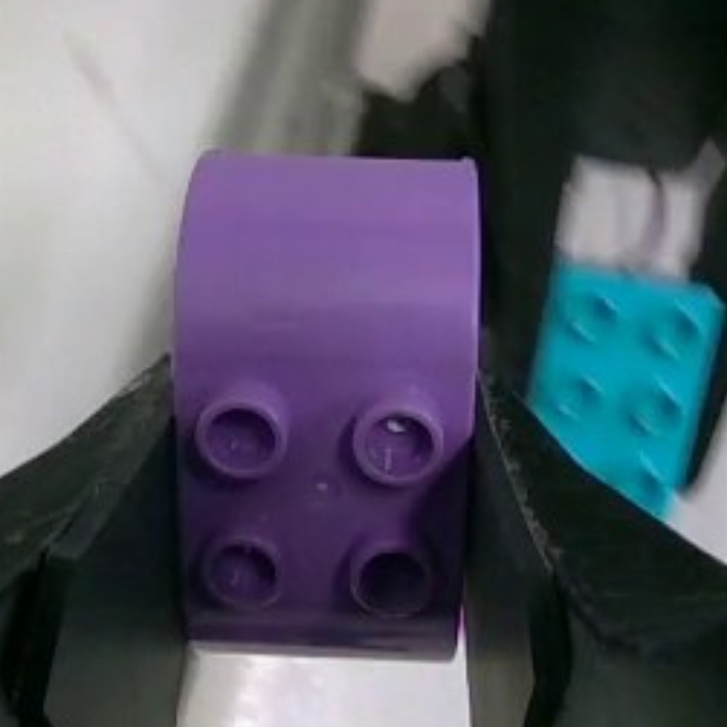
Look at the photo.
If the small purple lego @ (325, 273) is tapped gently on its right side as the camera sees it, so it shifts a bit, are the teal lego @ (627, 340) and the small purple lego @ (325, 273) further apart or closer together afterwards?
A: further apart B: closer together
A: further apart
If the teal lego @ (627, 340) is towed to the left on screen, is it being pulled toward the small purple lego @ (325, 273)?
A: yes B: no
A: yes
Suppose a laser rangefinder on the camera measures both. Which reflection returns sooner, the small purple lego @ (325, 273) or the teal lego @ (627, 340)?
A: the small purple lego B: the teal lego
A: the small purple lego
